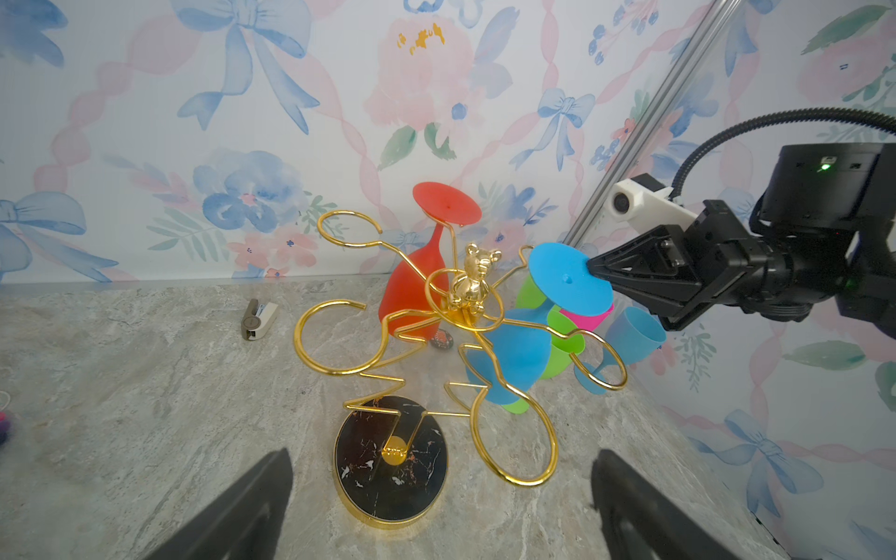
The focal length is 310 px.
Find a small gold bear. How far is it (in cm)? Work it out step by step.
Position in the image: (468, 286)
Edges: (465, 306), (483, 249)
Span in the image = sqrt((483 - 465)^2 + (306 - 249)^2) = 60 px
Physical span ≈ 4.3 cm
Distance = focal length * physical span / span in the image = 310 * 4.3 / 60 = 22.2 cm
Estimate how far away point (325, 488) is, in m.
0.38
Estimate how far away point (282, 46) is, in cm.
40.7
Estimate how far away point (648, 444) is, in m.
0.60
